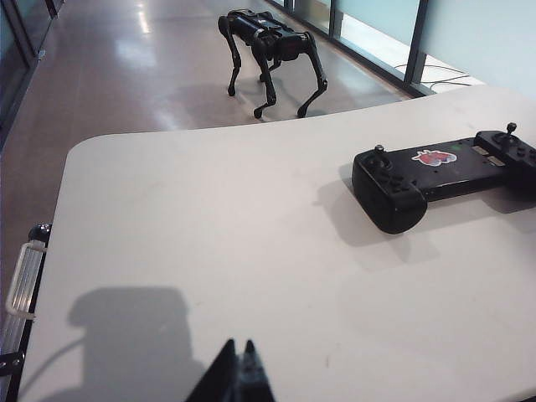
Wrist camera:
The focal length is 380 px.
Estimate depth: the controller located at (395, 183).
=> Roughly 15 in.
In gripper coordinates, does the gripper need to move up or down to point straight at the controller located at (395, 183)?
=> Down.
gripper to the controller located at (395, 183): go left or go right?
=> Right.
